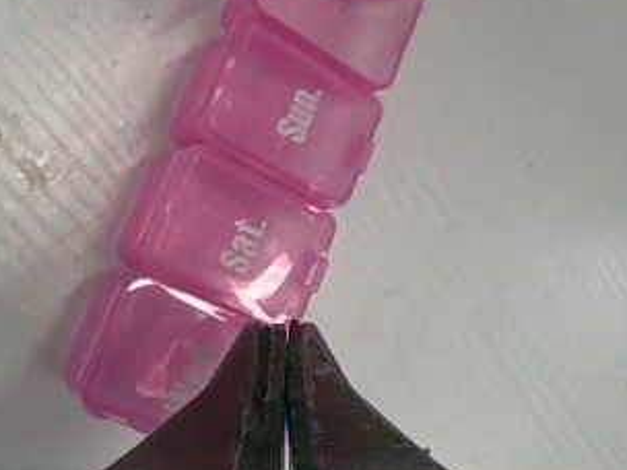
Prompt: Would you say the containers @ (254,182) sits under 77 mm away from the camera? (Y/N)
Response: N

Prompt: Need the closer of the point at (60,143) and the point at (520,242) to the camera.
Response: Going with the point at (60,143).

Prompt: Need the farther of the point at (370,36) and the point at (613,273) from the camera.
Response: That would be the point at (613,273).

